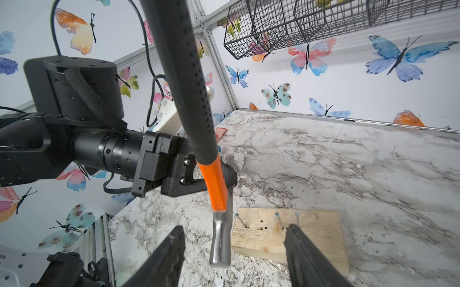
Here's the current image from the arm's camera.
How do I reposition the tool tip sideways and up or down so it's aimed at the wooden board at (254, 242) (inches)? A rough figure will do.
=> right 2, down 8
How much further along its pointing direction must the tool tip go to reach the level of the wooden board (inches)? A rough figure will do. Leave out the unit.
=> 5
